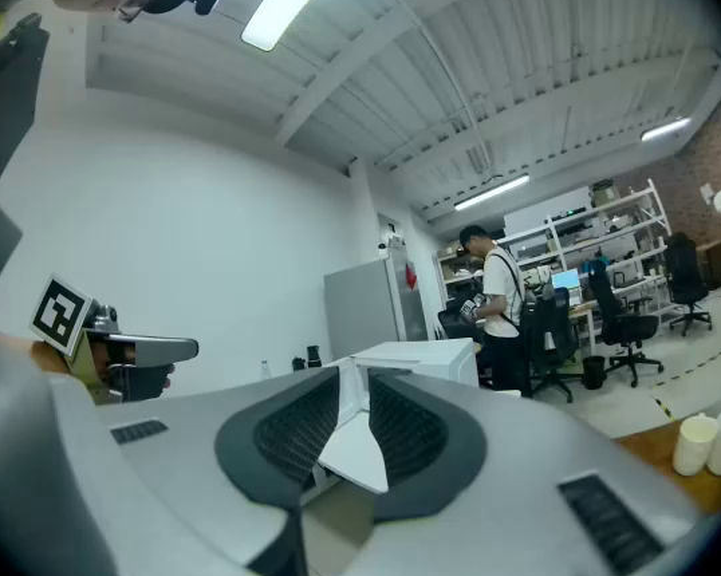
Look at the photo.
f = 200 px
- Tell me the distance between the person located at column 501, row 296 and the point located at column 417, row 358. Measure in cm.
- About 87 cm.
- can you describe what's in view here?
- a grey gripper with dark textured fingers fills the foreground, with a white pointed object between them and another gripper-like device with a square black-and-white marker off to the left. behind it is a white-walled workspace with a grey cabinet or fridge, office chairs, desks and white shelving. a person in a white t-shirt and dark pants stands near the chairs, looking down.
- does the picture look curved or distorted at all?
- yes, strong fisheye distortion
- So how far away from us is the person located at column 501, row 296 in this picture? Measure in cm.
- It's roughly 115 cm from the lens.
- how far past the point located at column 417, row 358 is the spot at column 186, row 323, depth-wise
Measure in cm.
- Roughly 17 cm.
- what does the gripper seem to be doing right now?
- holding a white pointed object
